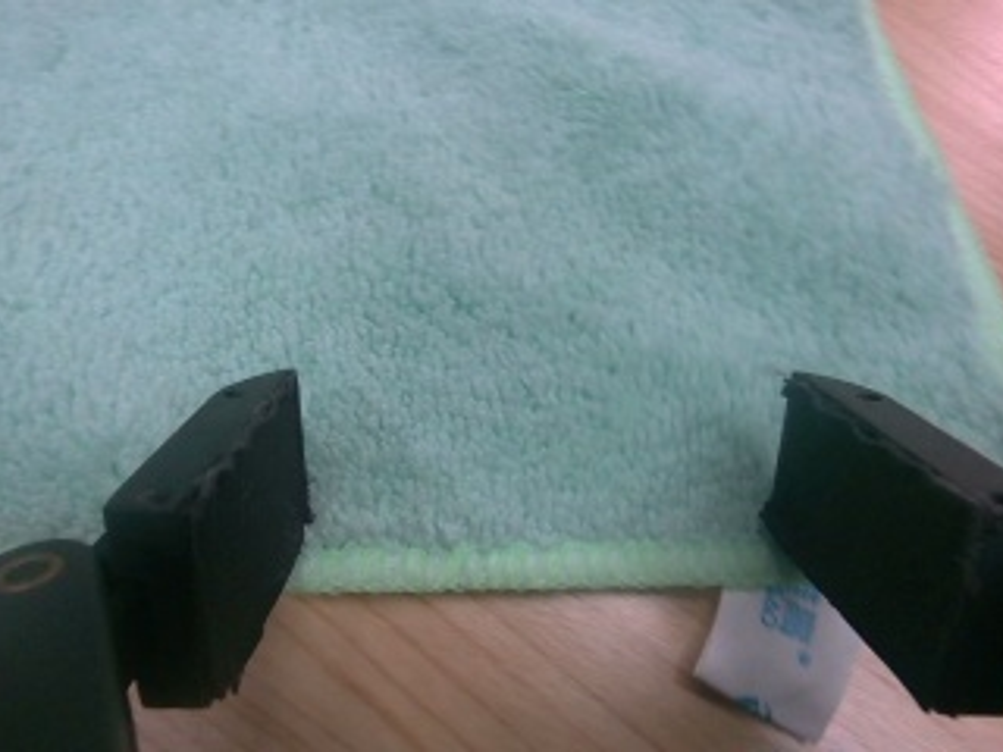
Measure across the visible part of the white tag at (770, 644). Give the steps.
Physical size ~ 2.0 cm
Edge pixels: (717, 617), (846, 682)
Size in pixels = sqrt((846 - 717)**2 + (682 - 617)**2) = 144 px
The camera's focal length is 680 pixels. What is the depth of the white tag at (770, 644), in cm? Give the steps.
Depth = focal length * physical size / size in pixels = 680 * 2.0 / 144 = 9.4 cm
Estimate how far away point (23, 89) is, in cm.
13.2
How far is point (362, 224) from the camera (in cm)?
12.3
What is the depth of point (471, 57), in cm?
13.9
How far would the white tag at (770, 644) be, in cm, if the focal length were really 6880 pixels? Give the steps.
Depth = focal length * physical size / size in pixels = 6880 * 2.0 / 144 = 95.6 cm
